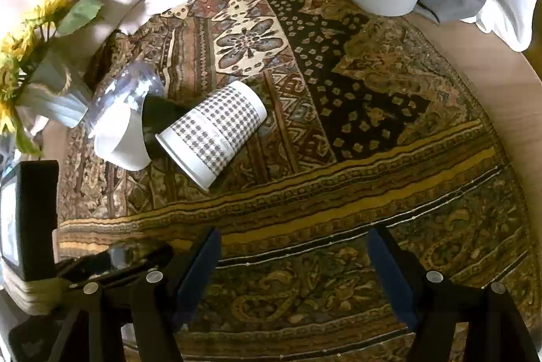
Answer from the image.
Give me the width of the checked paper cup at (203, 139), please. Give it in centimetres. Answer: Looks like 5.6 cm.
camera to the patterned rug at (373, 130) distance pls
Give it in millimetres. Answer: Looks like 229 mm.
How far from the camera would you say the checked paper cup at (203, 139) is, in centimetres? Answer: Roughly 19.3 cm.
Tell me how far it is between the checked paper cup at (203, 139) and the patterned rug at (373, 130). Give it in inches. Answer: About 6.3 in, straight-line.
